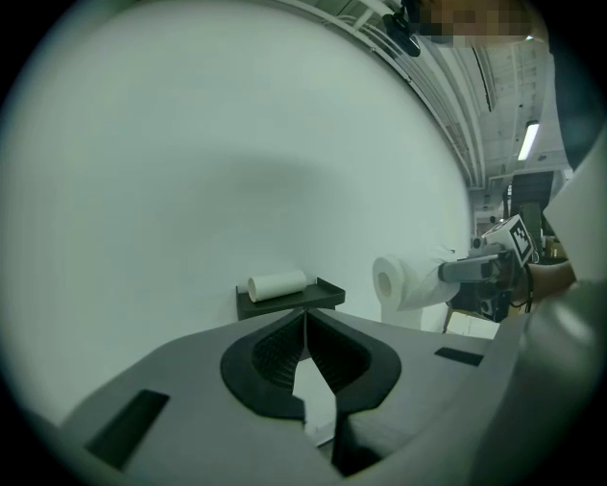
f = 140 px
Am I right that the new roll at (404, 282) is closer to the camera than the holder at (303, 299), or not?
yes
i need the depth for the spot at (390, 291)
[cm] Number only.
18.5
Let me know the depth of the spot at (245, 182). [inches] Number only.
10.3
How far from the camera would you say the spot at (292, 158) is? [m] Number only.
0.304
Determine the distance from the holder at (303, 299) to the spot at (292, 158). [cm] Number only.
29.6
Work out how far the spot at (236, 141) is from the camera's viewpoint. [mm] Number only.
249
